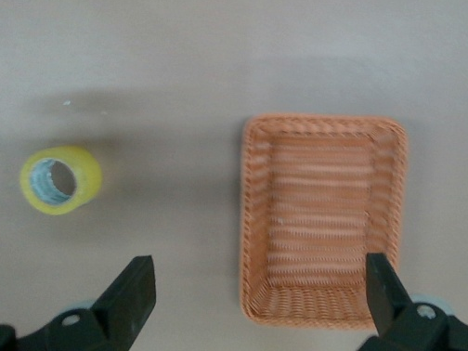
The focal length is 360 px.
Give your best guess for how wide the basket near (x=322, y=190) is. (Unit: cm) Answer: About 23.9 cm.
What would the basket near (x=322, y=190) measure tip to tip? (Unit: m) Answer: About 0.335 m.
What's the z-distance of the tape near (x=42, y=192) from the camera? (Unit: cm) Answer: About 57.2 cm.
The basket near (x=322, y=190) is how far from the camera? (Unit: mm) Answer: About 595 mm.
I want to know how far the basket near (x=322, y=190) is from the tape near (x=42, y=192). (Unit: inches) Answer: About 17.8 in.
